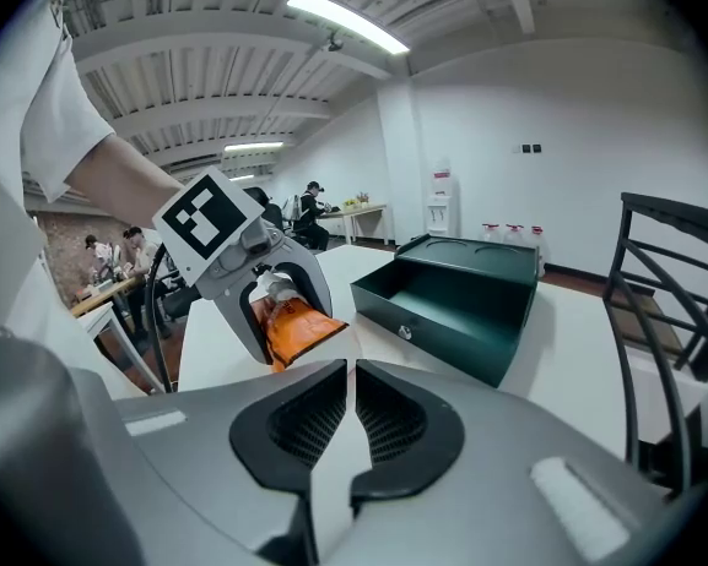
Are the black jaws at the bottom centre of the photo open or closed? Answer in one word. Open
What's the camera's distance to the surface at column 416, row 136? 2.096 metres
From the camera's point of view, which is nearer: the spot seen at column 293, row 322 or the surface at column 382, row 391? The surface at column 382, row 391
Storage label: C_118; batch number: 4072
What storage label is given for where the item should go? The storage label given is C_118.
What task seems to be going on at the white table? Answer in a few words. Putting an orange item into a box.
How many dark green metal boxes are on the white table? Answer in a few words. Just one.
